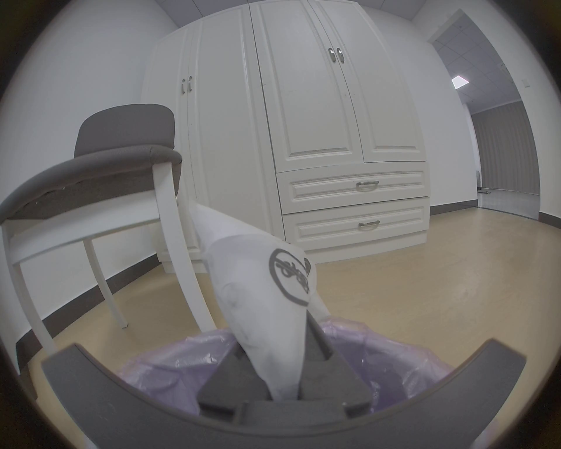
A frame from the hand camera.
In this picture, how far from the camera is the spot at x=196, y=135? about 0.614 m
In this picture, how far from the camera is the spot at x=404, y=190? about 0.597 m
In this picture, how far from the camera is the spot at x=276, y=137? about 0.600 m
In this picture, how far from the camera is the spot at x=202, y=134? about 0.612 m
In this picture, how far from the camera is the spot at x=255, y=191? about 0.654 m
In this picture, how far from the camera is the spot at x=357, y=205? about 0.631 m
